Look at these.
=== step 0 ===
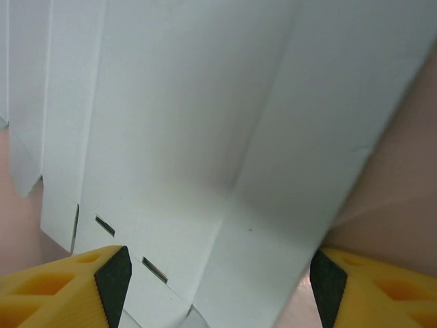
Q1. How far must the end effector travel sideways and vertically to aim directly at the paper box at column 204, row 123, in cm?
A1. Shift it 0.7 cm to the left and 3.7 cm up.

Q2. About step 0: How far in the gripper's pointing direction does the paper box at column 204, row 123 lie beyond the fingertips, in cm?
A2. Looks like 3.9 cm.

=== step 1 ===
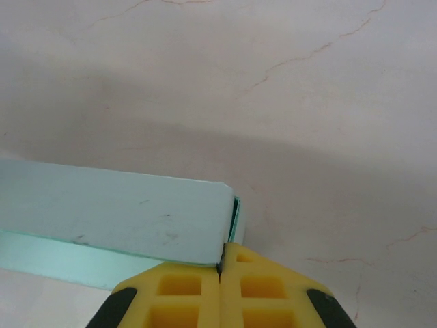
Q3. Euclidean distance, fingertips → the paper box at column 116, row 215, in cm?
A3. That's about 3.9 cm.

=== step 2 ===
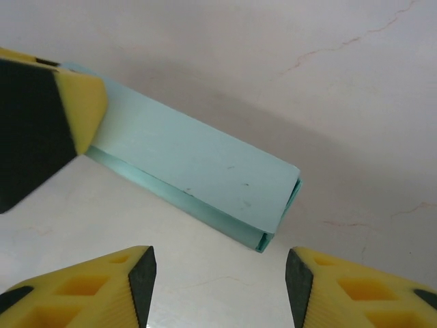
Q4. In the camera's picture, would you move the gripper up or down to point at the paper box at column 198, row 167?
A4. Up from the camera's view.

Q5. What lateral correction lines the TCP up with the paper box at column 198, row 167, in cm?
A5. About 1.1 cm to the left, I think.

